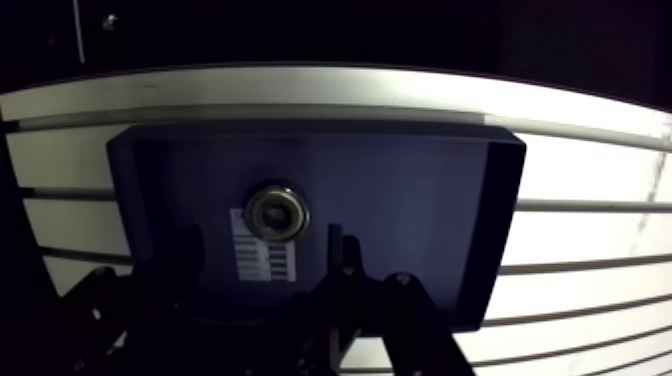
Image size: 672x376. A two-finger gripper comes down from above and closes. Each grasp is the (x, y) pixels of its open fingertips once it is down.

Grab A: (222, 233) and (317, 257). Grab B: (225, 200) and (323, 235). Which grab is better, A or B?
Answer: B

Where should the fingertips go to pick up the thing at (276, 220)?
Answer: [[229, 196], [328, 222]]

